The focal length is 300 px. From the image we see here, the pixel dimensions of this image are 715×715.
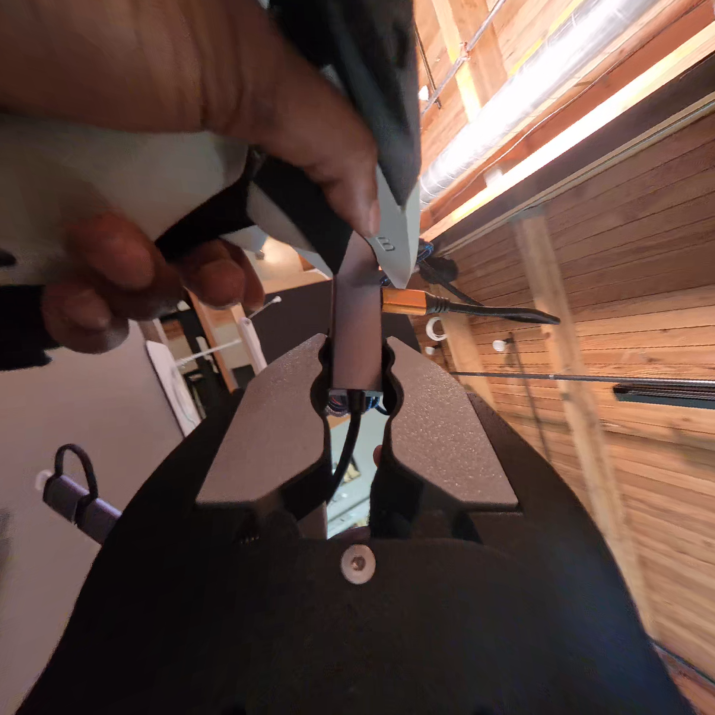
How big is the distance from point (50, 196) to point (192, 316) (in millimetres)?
1864

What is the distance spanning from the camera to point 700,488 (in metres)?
2.241

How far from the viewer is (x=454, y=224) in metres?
1.965

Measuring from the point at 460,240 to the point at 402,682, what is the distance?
3.148 meters

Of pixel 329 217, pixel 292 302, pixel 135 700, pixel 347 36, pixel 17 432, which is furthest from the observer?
pixel 292 302

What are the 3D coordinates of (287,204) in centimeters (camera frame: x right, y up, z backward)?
(-2.2, 4.7, -9.3)

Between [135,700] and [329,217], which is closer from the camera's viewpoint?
[135,700]

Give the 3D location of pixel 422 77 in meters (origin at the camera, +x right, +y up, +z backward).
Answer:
(0.638, 2.768, -2.963)

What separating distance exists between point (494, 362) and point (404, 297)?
12.515 feet

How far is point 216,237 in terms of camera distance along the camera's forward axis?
0.109m

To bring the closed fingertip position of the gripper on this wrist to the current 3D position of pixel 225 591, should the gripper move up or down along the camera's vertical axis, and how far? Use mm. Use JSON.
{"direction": "down", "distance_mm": 44}

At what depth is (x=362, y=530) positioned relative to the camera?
228mm

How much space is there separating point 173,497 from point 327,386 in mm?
57

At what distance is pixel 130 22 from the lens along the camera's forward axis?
4.6cm

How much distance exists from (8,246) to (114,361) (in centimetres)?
33.7

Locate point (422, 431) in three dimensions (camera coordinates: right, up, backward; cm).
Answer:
(1.7, -2.0, -8.0)

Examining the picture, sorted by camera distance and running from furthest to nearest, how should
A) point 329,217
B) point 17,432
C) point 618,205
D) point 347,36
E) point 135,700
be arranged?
point 618,205 → point 17,432 → point 329,217 → point 347,36 → point 135,700

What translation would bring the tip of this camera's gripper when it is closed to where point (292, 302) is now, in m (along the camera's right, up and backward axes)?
(-0.137, 0.110, -0.493)

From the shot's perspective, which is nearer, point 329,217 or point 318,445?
point 318,445

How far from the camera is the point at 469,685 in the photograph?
0.038 meters

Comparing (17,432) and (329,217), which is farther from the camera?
(17,432)

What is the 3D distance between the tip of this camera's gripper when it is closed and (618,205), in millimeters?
2800

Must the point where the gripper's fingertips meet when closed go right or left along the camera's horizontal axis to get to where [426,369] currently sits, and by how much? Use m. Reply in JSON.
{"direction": "right", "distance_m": 0.024}

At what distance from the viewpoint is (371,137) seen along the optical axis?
7.7cm

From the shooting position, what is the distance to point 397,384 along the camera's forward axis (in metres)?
0.098

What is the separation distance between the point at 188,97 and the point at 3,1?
2.3cm

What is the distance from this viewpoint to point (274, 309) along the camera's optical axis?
2.001 ft
